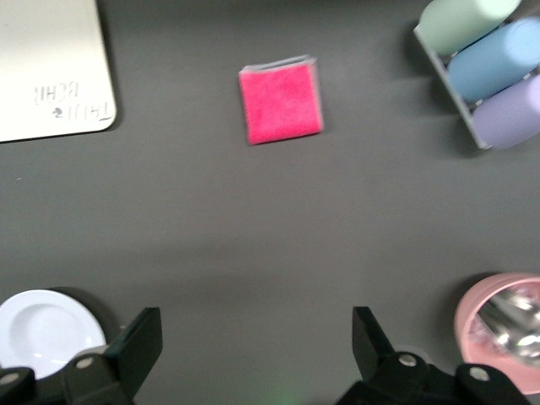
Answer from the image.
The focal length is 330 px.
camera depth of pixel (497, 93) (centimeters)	42.5
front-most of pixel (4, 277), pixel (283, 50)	pixel (283, 50)
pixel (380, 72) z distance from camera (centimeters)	51.8
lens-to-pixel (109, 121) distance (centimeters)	55.3
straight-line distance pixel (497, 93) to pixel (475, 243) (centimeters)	26.1
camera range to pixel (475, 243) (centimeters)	56.3
